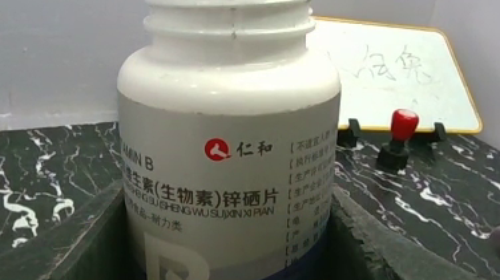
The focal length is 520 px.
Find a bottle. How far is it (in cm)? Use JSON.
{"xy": [228, 106], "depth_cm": 9.6}
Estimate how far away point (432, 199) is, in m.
0.648
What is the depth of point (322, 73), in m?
0.106
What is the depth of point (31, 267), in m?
0.087
